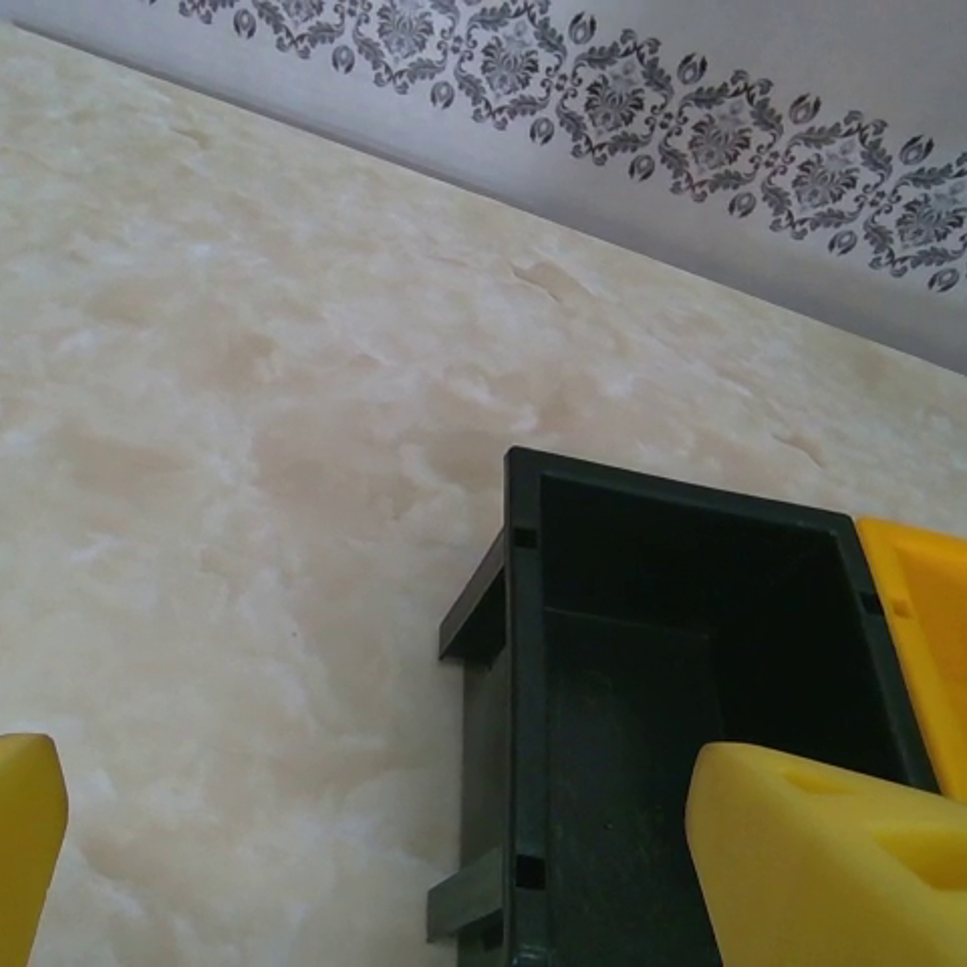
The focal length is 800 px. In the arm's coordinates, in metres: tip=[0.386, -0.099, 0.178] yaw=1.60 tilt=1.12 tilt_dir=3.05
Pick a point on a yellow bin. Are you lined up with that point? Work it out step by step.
Yellow bin: pixel (955, 595)
Going straight down, the gripper lands at: (235, 958)
Offset right in the picture: about 0.215 m
Offset up in the picture: about 0.102 m
Picture right, in the arm's axes = (cos(yaw), sin(yaw)) = (cos(1.60), sin(1.60)) = (-0.029, 1.000)
Picture up, in the arm's axes = (-sin(yaw), cos(yaw)) = (-1.000, -0.029)
Move = offset right * picture right + offset up * picture up = 0.215 * (-0.029, 1.000) + 0.102 * (-1.000, -0.029) = (-0.108, 0.212) m
Target = tip + move = (0.386, -0.099) + (-0.108, 0.212) = (0.278, 0.113) m
Distance to move = sqrt((-0.108)^2 + 0.212^2) = 0.238 m
Lined up (within 0.02 m)? 0.238 >= 0.02, so no
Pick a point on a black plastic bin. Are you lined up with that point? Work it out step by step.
Black plastic bin: pixel (641, 619)
Going straight down, the gripper lands at: (235, 958)
Offset right in the picture: about 0.138 m
Offset up in the picture: about 0.115 m
Picture right, in the arm's axes = (cos(yaw), sin(yaw)) = (cos(1.60), sin(1.60)) = (-0.029, 1.000)
Picture up, in the arm's axes = (-sin(yaw), cos(yaw)) = (-1.000, -0.029)
Move = offset right * picture right + offset up * picture up = 0.138 * (-0.029, 1.000) + 0.115 * (-1.000, -0.029) = (-0.119, 0.135) m
Target = tip + move = (0.386, -0.099) + (-0.119, 0.135) = (0.267, 0.036) m
Distance to move = sqrt((-0.119)^2 + 0.135^2) = 0.180 m
Lined up (within 0.02 m)? 0.180 >= 0.02, so no
